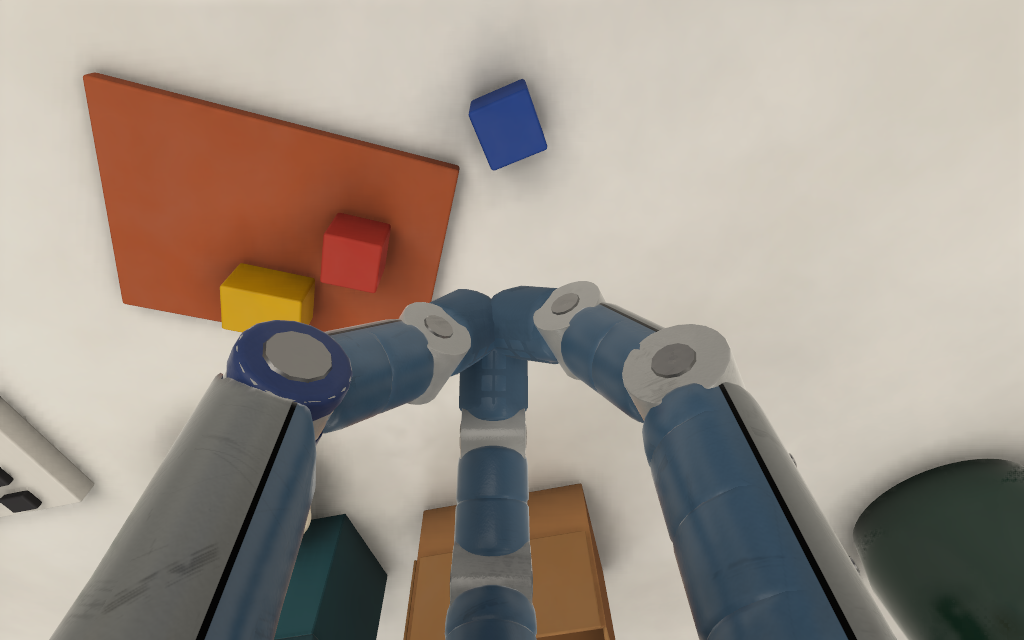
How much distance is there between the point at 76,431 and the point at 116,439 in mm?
33

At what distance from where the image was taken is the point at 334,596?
485mm

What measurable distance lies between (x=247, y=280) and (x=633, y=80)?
0.28m

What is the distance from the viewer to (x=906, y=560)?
0.50 m

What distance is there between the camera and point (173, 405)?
44.8 centimetres

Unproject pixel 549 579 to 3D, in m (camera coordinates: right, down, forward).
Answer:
(0.033, 0.227, 0.445)

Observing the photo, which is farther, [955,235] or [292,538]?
[955,235]

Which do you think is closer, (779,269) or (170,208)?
(170,208)

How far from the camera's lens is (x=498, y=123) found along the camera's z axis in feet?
0.95

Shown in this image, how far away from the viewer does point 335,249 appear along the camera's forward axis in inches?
12.46

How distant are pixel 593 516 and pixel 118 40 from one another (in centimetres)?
55.5

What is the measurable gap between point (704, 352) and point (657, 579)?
0.65 metres

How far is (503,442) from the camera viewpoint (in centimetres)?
12.6

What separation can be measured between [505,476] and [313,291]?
0.957 feet

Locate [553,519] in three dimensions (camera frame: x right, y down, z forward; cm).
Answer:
(4.0, 19.4, 49.5)

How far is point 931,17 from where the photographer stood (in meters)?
0.30

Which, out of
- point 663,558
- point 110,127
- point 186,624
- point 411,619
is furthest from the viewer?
point 663,558

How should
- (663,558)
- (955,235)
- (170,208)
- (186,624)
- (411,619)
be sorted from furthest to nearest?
(663,558), (411,619), (955,235), (170,208), (186,624)

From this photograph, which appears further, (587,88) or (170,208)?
(170,208)

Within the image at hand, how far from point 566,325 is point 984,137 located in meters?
0.40

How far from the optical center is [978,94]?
1.057 ft

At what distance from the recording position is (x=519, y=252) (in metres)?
0.38

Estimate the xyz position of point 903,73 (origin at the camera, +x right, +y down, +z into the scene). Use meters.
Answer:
(0.241, -0.152, 0.314)
